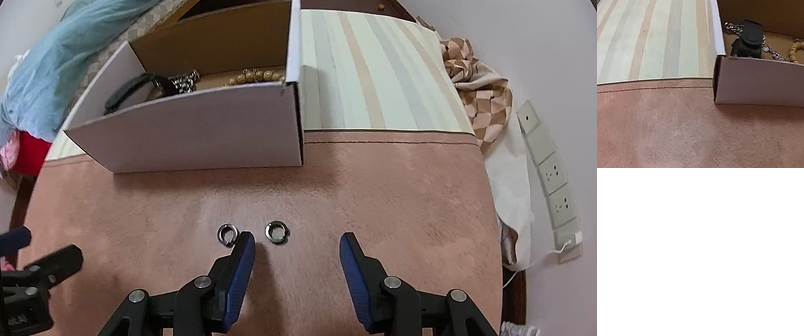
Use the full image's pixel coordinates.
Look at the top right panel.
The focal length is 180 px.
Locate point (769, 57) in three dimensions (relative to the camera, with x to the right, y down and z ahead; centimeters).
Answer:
(8.5, -3.7, 20.7)

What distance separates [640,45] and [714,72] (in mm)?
132

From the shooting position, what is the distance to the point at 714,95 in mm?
161

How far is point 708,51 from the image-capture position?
0.690 ft

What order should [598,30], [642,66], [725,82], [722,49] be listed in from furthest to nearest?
[598,30] > [642,66] > [725,82] > [722,49]

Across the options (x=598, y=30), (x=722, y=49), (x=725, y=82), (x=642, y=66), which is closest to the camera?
(x=722, y=49)

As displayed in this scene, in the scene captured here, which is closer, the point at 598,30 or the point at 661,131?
the point at 661,131

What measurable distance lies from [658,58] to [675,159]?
0.12 meters

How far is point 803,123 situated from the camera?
16.2 centimetres

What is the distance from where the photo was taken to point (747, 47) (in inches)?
5.67

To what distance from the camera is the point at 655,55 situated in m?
0.21

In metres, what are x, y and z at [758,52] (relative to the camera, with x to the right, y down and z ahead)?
(0.049, -0.029, 0.144)

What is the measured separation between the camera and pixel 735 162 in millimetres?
141

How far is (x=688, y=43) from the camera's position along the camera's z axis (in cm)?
21.8

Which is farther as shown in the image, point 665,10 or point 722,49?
point 665,10

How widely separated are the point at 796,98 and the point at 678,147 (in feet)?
0.41

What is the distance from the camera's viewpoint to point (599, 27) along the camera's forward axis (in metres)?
0.25

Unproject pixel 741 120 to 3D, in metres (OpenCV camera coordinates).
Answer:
(0.040, 0.033, 0.163)

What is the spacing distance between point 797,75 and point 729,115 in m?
0.08

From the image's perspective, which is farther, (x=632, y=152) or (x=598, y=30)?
(x=598, y=30)

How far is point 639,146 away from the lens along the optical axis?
148mm

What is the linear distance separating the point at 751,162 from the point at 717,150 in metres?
0.03

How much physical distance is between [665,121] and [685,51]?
0.296 ft
